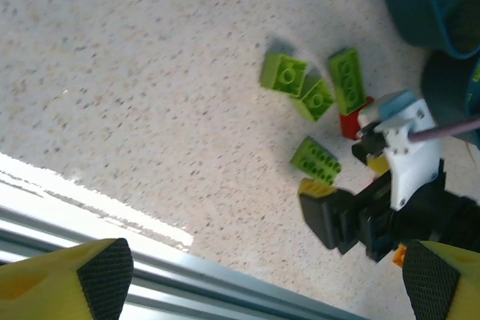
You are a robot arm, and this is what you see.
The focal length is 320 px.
Q1. Can you see if the aluminium rail at (189, 299) is left of the fingertips?
(A) No
(B) Yes
A1. (B)

Q2. vertical offset of the aluminium rail at (189, 299) from the tool axis in the gripper frame?
(A) down by 21.8 cm
(B) up by 21.8 cm
A2. (A)

Q3. How far must the end effector move forward until its tips are level with the aluminium rail at (189, 299)?
(A) 26.0 cm
(B) 14.3 cm
A3. (B)

